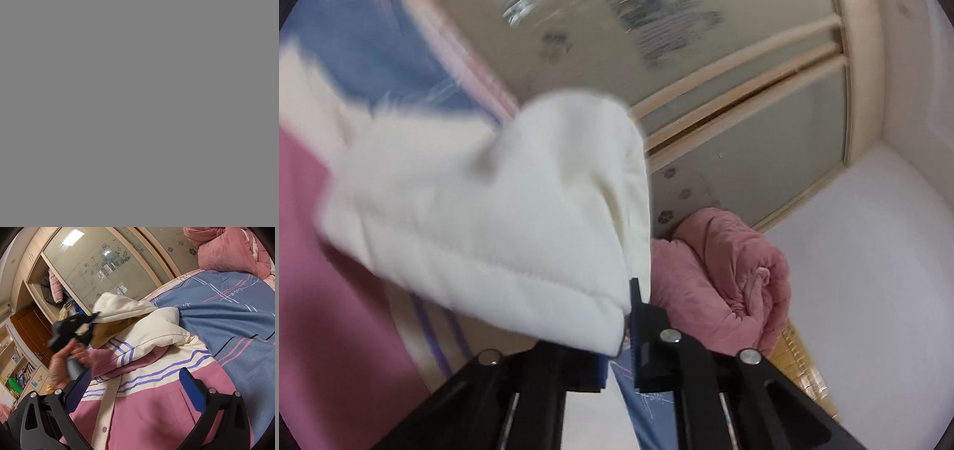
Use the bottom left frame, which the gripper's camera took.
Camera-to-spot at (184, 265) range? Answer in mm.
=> 726 millimetres.
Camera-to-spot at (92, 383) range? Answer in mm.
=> 308 millimetres.
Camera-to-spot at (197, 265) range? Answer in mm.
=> 694 millimetres.
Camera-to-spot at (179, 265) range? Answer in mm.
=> 727 millimetres.
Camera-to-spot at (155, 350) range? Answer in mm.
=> 232 millimetres.
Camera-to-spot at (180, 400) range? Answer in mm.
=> 122 millimetres.
